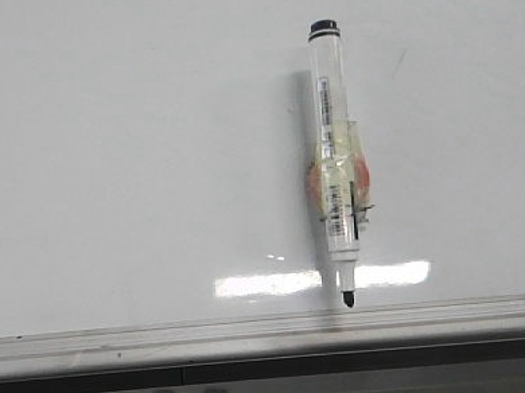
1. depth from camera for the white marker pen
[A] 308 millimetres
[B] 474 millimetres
[A]
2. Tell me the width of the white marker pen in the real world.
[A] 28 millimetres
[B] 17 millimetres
[B]
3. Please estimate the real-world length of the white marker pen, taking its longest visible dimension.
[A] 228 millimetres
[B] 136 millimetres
[B]
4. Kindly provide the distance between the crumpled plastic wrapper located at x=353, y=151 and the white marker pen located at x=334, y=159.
16 millimetres
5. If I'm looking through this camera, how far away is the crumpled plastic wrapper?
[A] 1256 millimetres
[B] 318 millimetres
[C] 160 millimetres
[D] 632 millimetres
[B]
